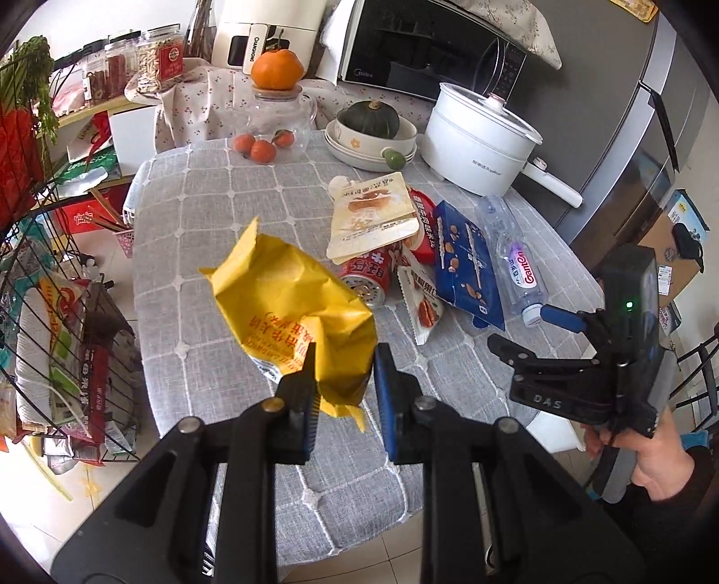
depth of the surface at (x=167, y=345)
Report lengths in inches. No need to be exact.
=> around 8 inches
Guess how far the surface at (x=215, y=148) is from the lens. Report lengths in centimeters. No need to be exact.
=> around 41 centimeters
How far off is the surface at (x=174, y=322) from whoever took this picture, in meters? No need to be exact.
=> around 0.22 meters
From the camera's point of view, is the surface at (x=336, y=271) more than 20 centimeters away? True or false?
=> true
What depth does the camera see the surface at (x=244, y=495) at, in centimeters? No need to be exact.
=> around 4 centimeters
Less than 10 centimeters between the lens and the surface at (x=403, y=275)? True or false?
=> false
